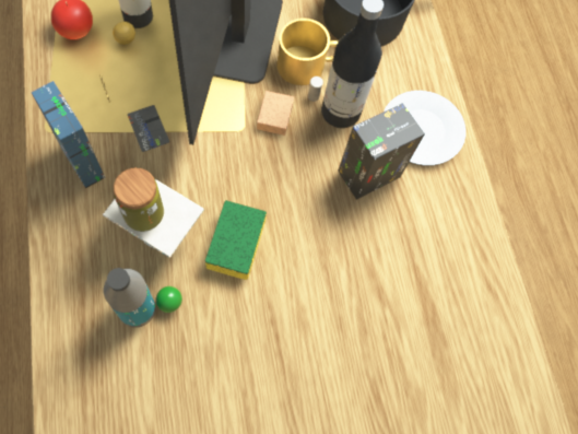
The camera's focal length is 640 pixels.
Q1. Give me the range from the camera to the bottle at (129, 297). Measure in cm. Digits only.
A1. 90.4

Q2. depth from camera for the card at (148, 128)
Measure in cm. Digits only.
A2. 116.4

Q3. Looking at this photo, what's the depth of the point at (249, 282)? Measure in cm. Digits only.
A3. 107.7

Q4. How far is it from the box at (274, 113) over to the card at (148, 128)? Measure in cm. Digits only.
A4. 23.4

